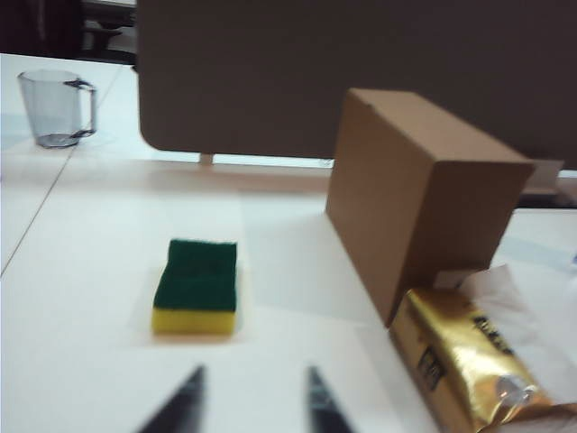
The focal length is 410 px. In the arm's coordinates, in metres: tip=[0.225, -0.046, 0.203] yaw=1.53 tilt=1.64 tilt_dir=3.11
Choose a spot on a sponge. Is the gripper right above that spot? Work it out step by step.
Sponge: at (196, 285)
Going straight down, the gripper lands: below the picture
Offset right in the picture ≈ -0.070 m
Offset up in the picture ≈ 0.241 m
Picture right, in the arm's axes = (cos(yaw), sin(yaw)) = (cos(1.53), sin(1.53)) = (0.041, 0.999)
Picture up, in the arm's axes = (-sin(yaw), cos(yaw)) = (-0.999, 0.041)
Move = offset right · picture right + offset up · picture up = -0.070 · (0.041, 0.999) + 0.241 · (-0.999, 0.041) = (-0.244, -0.060) m
Target = tip + move = (0.225, -0.046) + (-0.244, -0.060) = (-0.019, -0.106) m
Length of the move = √((-0.244)² + (-0.060)²) = 0.251 m
Lined up (within 0.02 m)? 0.251 ≥ 0.02, so no
